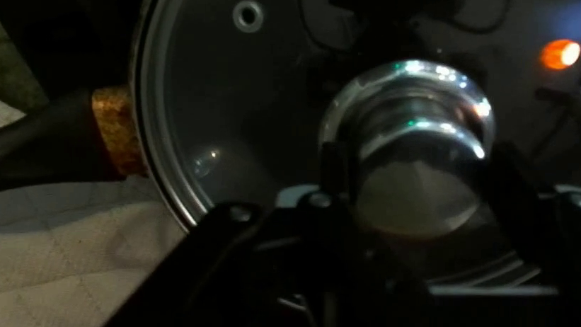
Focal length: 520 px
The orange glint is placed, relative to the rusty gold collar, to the right in this shot.
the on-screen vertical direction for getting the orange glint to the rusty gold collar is down
